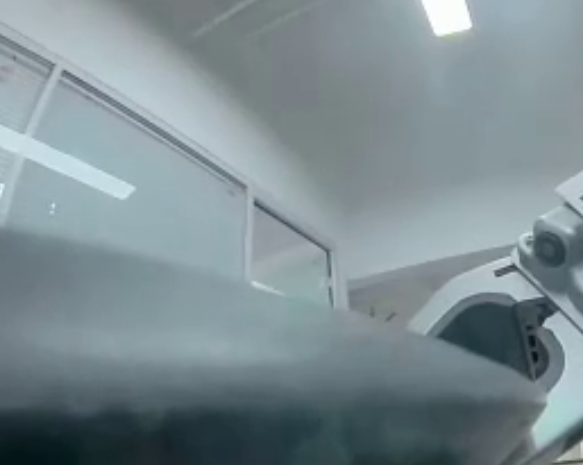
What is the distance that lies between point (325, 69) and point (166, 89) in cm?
121.5

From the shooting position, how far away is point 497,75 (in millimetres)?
2328

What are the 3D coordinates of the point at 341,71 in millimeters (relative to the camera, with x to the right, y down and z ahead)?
(300, -1190, 2631)

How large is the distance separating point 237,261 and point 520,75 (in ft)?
7.70

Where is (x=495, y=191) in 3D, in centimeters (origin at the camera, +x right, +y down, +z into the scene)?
(146.9, -40.0, 236.4)

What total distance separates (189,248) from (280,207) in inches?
32.20

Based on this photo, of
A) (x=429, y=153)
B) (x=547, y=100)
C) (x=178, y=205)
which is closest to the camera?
(x=178, y=205)

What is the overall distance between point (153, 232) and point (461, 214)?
6.634 feet

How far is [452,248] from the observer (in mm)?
2347

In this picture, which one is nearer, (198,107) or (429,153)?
(198,107)

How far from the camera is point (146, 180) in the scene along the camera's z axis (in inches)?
64.00

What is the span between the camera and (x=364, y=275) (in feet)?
8.68

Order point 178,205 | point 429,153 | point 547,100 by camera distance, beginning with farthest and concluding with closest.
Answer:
1. point 429,153
2. point 547,100
3. point 178,205

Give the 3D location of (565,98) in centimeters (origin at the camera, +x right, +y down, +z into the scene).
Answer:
(185.6, -117.8, 210.7)

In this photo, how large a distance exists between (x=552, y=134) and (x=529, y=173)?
0.35m

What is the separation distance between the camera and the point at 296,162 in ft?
9.02

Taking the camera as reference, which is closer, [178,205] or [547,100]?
[178,205]

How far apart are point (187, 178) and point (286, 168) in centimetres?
93.2

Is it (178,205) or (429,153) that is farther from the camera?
(429,153)

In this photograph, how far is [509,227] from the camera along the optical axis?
7.121ft

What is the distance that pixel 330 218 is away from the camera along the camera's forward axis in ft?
9.60

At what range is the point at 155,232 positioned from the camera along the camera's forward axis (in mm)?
1574

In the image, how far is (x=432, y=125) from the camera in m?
2.71
